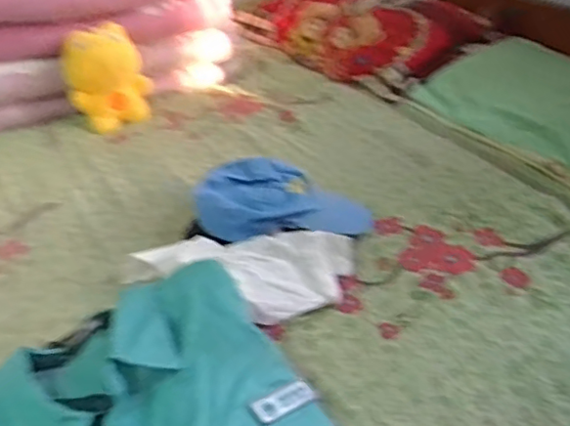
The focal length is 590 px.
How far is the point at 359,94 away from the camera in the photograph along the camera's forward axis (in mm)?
1366

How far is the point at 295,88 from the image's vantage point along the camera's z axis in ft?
4.633

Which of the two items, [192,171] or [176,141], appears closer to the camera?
[192,171]

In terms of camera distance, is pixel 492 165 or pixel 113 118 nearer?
pixel 492 165

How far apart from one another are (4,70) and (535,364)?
109.0 cm

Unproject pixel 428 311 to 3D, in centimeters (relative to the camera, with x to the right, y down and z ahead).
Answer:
(18.6, 12.7, 77.2)

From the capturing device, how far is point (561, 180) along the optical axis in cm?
103.7

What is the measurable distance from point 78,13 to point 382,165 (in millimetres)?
715

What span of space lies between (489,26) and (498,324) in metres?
1.161

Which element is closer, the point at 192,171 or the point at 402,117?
the point at 192,171

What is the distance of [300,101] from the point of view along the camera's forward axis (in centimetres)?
132.0

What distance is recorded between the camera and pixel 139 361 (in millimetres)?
554

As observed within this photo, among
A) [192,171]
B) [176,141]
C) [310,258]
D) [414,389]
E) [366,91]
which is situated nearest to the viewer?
[414,389]

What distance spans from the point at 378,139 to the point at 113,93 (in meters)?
0.564

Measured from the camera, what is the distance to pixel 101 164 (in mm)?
1109

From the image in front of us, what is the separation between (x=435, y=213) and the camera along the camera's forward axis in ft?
3.153

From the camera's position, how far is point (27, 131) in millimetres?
1212

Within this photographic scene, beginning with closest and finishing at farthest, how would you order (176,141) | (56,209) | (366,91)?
(56,209) < (176,141) < (366,91)

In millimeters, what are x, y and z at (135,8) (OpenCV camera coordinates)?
(-329, -451, 1291)

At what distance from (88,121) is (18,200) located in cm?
33.6

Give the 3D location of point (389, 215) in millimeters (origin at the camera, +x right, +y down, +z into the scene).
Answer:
(166, 4, 945)

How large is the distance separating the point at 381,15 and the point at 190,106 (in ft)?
1.875

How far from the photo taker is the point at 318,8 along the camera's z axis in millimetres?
1590
